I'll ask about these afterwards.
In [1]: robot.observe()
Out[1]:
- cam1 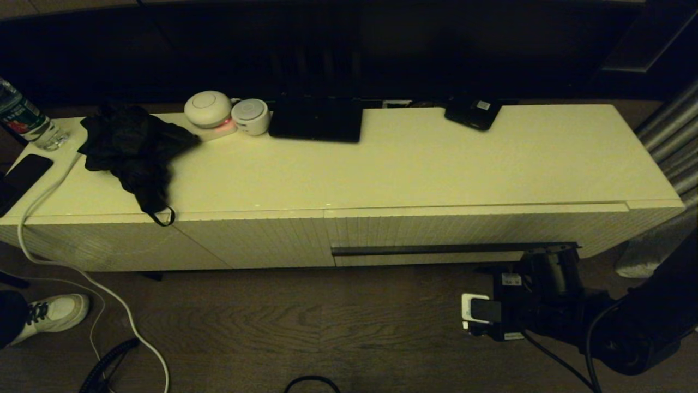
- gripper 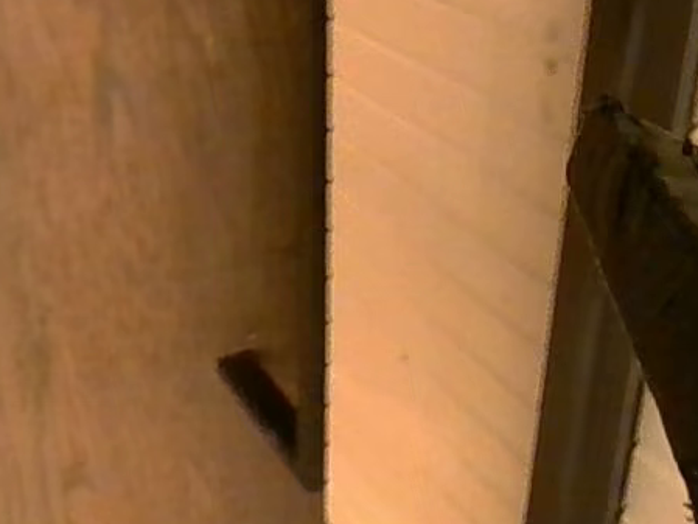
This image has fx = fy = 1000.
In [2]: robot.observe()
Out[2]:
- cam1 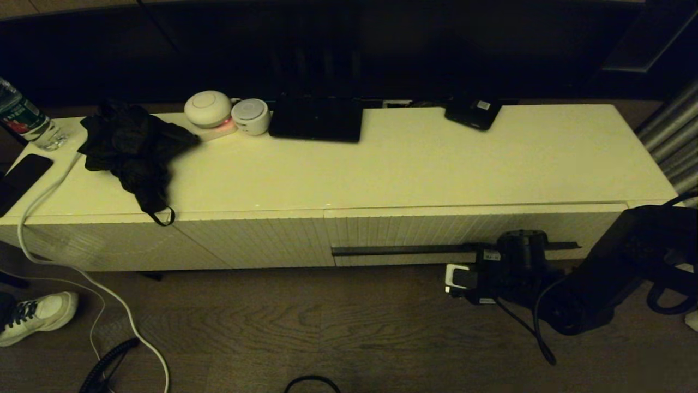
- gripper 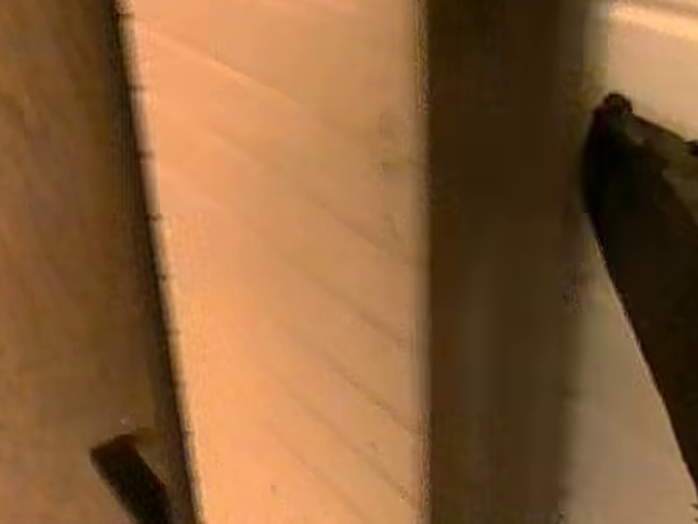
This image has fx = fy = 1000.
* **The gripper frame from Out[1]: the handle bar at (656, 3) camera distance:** 0.217 m
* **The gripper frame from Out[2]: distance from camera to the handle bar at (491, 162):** 0.147 m
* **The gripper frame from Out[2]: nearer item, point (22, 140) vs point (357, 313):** Point (357, 313)
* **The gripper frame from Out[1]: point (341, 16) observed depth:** 0.349 m
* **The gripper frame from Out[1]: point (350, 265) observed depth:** 0.393 m
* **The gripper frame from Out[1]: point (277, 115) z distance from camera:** 0.509 m
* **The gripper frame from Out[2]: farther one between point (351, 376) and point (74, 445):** Point (74, 445)
